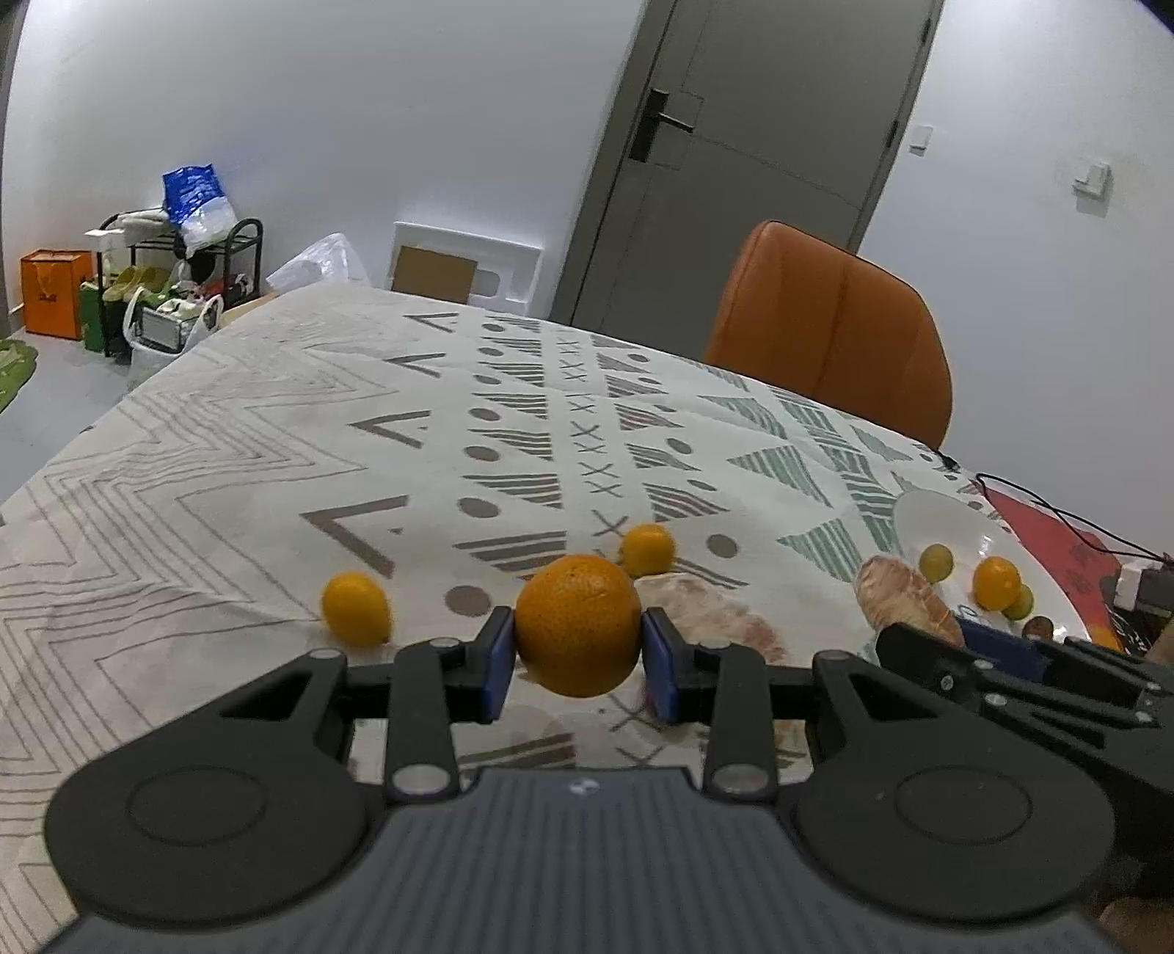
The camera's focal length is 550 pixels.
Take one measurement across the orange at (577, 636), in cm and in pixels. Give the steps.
Actual size ~ 3.8 cm
Edge pixels: (577, 554), (577, 698)
Apparent size = 698 - 554 = 144 px
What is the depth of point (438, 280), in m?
1.512
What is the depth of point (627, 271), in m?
1.578
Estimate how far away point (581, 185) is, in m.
1.420
